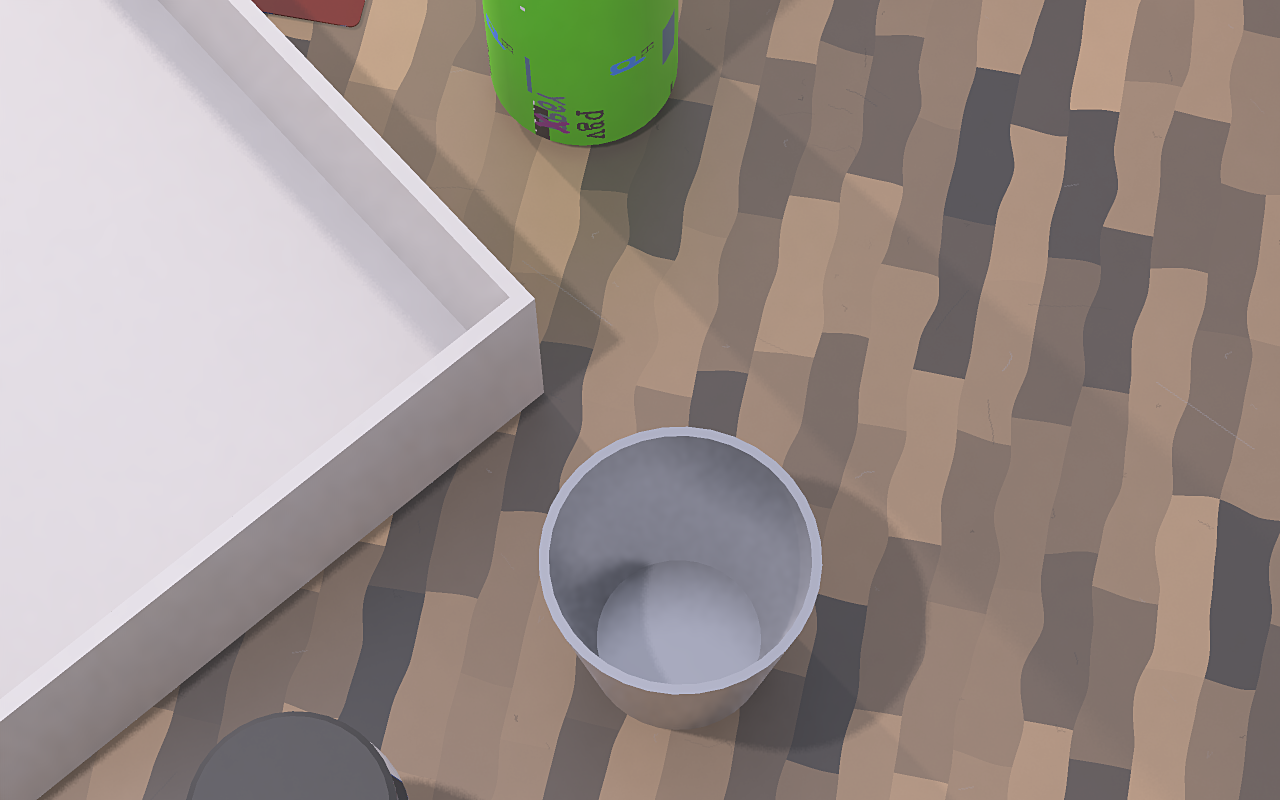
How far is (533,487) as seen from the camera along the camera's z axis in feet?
3.089

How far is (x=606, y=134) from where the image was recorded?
97.8 cm

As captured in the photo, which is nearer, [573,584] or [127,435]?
[573,584]

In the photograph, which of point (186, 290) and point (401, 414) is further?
point (186, 290)

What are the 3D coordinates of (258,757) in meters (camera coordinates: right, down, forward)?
(-0.107, 0.100, 0.801)

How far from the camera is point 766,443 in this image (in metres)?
0.947

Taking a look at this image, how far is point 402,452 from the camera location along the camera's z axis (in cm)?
90.3

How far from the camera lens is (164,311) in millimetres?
964

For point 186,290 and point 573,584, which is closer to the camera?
point 573,584

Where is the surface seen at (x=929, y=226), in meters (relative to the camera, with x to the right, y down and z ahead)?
(0.099, -0.059, 0.977)

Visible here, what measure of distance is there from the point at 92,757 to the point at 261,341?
150 millimetres

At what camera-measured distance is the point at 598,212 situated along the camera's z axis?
980mm

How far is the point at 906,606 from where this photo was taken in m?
0.925

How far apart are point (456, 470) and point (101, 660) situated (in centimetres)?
14.5

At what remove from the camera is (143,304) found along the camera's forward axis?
3.165 ft

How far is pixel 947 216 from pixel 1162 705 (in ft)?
0.604

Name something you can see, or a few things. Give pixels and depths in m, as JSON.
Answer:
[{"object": "cup", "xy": [680, 571], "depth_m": 0.926}]

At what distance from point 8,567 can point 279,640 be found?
92 millimetres
